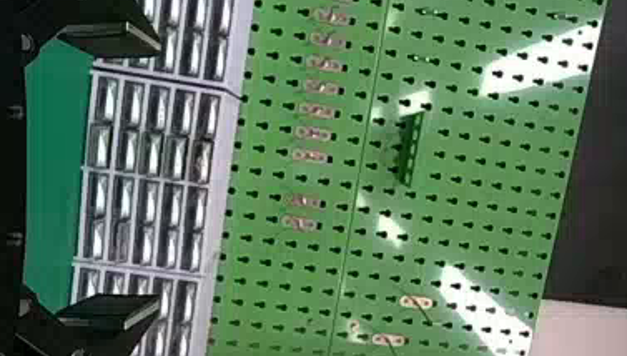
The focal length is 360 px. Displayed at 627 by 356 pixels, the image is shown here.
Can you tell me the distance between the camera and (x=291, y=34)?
76.1 centimetres

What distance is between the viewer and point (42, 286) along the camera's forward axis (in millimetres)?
582

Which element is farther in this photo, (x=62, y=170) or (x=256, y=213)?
(x=256, y=213)

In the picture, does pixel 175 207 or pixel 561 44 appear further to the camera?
pixel 561 44

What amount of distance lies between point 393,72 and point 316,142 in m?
0.226

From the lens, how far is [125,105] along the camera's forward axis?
0.611 metres

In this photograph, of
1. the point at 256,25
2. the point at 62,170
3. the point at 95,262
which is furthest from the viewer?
the point at 256,25

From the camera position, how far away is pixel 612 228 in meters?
0.910

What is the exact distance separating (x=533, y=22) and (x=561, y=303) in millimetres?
733

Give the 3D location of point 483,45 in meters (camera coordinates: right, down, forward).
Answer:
(0.378, -0.295, 0.780)

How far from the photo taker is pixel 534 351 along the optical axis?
0.956 metres

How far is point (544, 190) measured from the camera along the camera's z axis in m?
0.817

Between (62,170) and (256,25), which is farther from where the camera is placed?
(256,25)

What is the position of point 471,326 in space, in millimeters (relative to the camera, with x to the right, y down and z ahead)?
(382, 360, 849)

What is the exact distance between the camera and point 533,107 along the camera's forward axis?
795mm

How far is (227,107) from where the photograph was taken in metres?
0.663

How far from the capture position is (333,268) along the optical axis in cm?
81.9

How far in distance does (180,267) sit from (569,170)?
0.940 m

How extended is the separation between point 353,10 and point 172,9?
1.199ft

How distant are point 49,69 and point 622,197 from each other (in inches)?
49.87

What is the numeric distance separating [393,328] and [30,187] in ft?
2.474

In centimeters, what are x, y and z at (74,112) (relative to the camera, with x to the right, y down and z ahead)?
(-38.5, -10.6, 58.7)

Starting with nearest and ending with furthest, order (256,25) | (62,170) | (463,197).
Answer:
1. (62,170)
2. (256,25)
3. (463,197)
